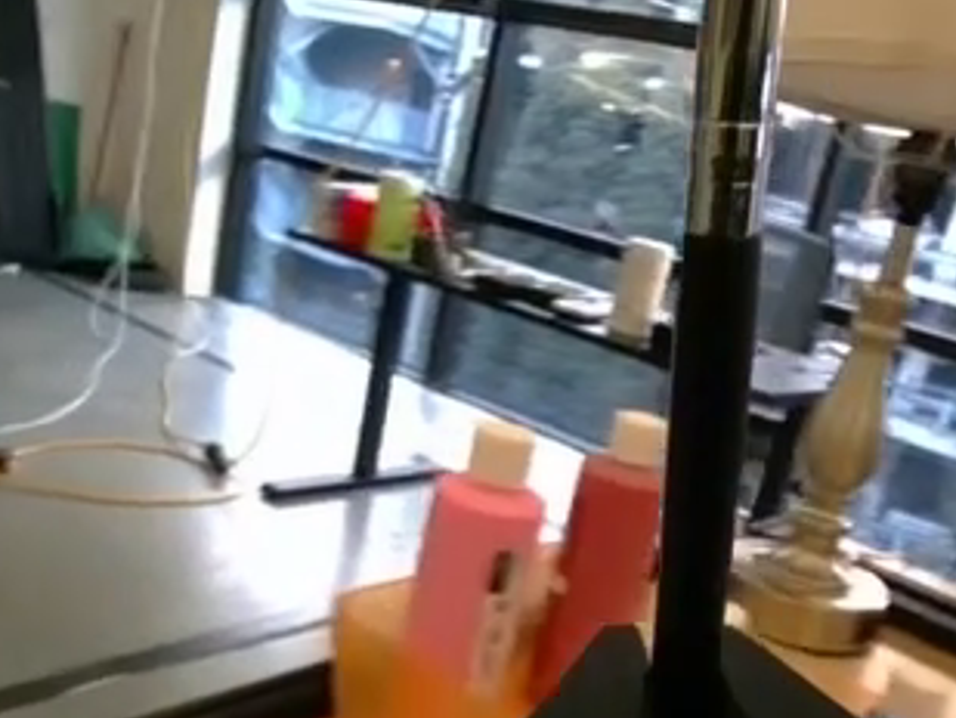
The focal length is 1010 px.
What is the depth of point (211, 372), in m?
3.96
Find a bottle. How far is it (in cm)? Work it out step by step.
Location: (487, 515)
Edge pixels: (448, 674), (511, 425)
Span in the image = sqrt((511 - 448)^2 + (674 - 425)^2) = 257 px
Real span ≈ 10.9 cm
Depth = focal length * real span / span in the image = 1010 * 10.9 / 257 = 42.8 cm
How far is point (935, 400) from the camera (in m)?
3.44
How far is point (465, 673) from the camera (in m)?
0.42
